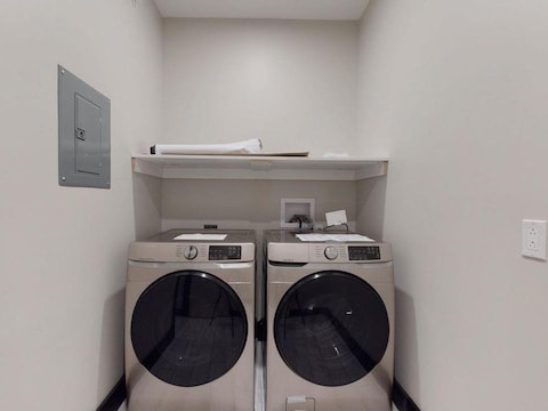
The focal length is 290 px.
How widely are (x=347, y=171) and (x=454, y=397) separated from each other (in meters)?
1.37

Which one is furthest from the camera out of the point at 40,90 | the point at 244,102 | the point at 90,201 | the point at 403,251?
the point at 244,102

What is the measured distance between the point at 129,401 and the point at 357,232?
161 centimetres

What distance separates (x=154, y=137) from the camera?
6.03 feet

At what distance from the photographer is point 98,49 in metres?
1.16

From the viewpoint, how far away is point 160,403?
49.1 inches

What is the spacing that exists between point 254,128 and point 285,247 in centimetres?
107

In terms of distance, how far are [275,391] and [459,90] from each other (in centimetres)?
139

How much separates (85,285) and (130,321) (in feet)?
0.83

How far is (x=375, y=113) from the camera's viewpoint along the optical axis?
1.80 m

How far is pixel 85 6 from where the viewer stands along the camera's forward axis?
41.8 inches

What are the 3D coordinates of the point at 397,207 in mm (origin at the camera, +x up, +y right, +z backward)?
(-9, 622, -1513)

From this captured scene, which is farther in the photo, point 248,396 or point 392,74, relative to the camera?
point 392,74

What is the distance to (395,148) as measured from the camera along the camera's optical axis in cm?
154

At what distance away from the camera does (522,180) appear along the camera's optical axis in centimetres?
82

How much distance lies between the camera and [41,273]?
850mm

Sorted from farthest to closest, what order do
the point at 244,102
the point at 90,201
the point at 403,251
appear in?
the point at 244,102
the point at 403,251
the point at 90,201

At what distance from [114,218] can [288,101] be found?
137 centimetres

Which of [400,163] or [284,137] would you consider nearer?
[400,163]

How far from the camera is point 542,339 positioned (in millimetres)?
773

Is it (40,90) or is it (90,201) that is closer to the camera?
(40,90)

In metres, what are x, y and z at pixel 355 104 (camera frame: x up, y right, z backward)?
(0.72, 0.57, -2.10)

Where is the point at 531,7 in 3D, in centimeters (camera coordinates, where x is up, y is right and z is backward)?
(52, 67, -80)
